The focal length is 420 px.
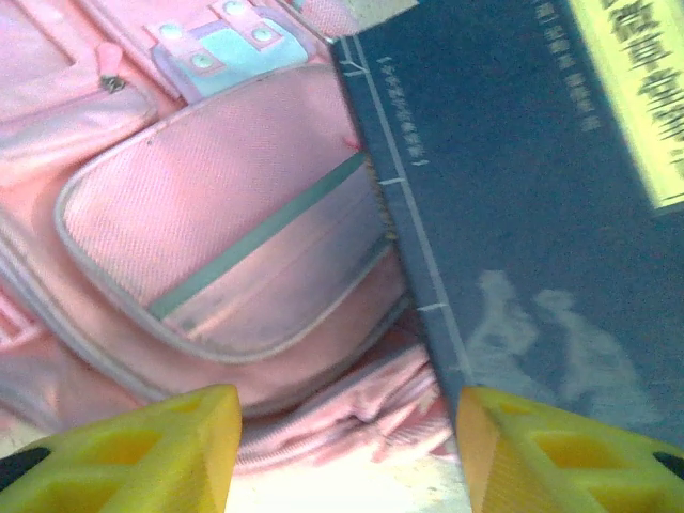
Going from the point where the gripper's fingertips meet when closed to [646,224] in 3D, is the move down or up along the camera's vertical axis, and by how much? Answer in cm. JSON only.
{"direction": "up", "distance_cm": 4.5}

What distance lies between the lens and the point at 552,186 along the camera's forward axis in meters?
0.15

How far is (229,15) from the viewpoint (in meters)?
0.33

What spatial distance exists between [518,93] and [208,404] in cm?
15.0

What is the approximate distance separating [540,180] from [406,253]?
5.5cm

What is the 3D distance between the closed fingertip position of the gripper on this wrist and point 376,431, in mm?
135

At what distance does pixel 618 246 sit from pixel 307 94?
24.2 cm

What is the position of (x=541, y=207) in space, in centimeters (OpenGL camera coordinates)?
(7.1, 1.7, -14.8)

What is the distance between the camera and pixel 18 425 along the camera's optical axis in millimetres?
167

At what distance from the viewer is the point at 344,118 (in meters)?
0.31

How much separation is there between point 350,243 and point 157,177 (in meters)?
0.11

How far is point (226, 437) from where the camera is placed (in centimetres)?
8.5

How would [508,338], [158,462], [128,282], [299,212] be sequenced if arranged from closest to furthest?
[158,462], [508,338], [128,282], [299,212]

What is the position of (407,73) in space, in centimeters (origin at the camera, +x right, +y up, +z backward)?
(2.6, 7.3, -16.6)

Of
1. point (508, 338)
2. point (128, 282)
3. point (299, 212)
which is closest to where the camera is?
point (508, 338)

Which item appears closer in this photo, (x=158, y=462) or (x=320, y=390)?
(x=158, y=462)

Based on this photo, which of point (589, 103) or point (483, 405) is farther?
point (589, 103)

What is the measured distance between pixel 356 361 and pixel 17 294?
0.538ft

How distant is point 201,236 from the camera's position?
0.22 metres

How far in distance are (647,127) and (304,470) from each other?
0.20 meters

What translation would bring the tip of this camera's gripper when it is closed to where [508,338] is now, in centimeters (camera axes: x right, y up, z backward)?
(5.6, 0.6, -5.0)

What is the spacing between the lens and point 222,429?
0.08 m

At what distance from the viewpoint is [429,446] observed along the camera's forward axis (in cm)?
22.6

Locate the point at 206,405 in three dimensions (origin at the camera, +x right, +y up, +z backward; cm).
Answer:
(-2.6, -2.9, -7.9)

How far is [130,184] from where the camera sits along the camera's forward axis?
0.22 metres

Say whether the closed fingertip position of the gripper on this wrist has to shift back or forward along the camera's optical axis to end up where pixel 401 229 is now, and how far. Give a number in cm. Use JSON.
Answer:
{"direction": "forward", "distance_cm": 6.4}
